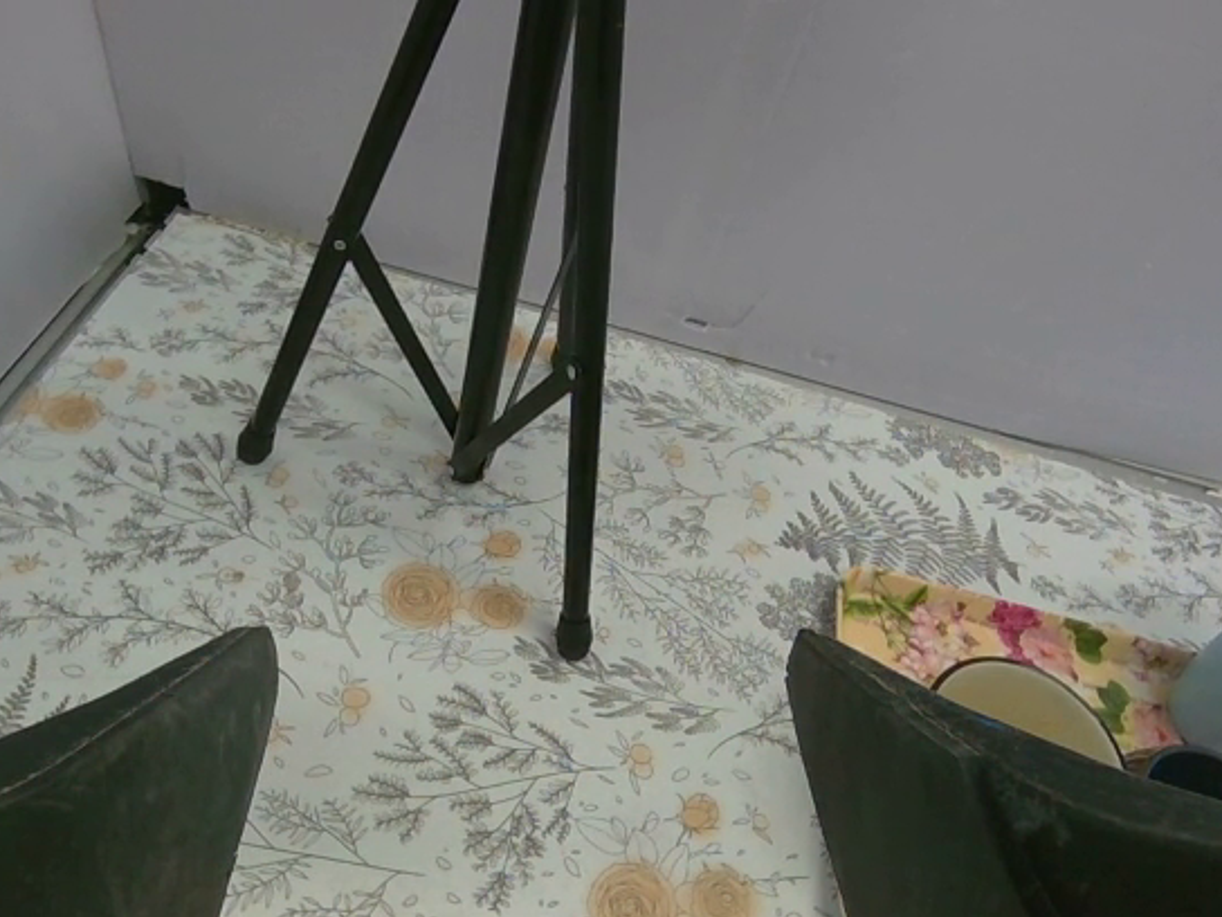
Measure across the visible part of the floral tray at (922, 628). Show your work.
Physical size ≈ 19.5 cm
Edges: (837, 603), (1164, 704)
Size in pixels = √((1164 - 837)² + (704 - 603)²) = 342 px
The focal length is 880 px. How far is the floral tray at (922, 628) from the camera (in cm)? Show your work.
Distance from the camera = focal length × physical size / size in pixels = 880 × 19.5 / 342 = 50.2 cm
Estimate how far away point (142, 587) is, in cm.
43.1
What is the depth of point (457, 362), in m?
0.561
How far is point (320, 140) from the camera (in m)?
0.564
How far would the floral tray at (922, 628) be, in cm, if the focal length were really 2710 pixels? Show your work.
Distance from the camera = focal length × physical size / size in pixels = 2710 × 19.5 / 342 = 154.5 cm
